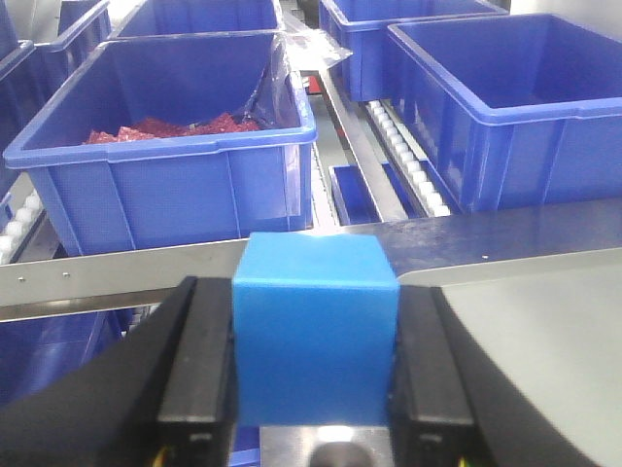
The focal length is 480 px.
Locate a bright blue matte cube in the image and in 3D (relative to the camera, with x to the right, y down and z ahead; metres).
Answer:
(313, 355), at (0.003, 0.031, 0.104)

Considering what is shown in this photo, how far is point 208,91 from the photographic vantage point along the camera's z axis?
927 millimetres

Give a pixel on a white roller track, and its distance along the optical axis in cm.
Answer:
[408, 161], 81.2 cm

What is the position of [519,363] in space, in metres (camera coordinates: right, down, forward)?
(0.175, 0.120, 0.385)

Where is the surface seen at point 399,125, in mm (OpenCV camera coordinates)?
(193, -165, 920)

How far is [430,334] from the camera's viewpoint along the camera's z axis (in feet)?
0.327

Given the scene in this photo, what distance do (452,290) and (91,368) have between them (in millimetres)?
425

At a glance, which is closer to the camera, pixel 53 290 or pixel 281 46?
pixel 53 290

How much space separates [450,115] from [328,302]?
0.625 meters

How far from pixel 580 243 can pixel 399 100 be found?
1.523 feet

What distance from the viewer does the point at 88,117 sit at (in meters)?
0.742

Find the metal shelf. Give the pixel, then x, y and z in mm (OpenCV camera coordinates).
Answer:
(108, 277), at (-240, 83, 613)

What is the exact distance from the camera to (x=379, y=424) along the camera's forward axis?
0.111 m

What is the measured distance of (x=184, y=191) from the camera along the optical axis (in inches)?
22.36

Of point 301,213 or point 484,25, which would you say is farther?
point 484,25

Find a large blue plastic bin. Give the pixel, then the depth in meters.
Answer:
(166, 186), 0.561 meters

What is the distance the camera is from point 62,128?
2.104 ft

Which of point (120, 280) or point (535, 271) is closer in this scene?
point (535, 271)

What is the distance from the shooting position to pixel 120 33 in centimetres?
95.3

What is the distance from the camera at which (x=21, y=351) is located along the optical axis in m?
1.083

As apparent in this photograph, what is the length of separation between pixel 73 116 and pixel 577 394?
0.671m
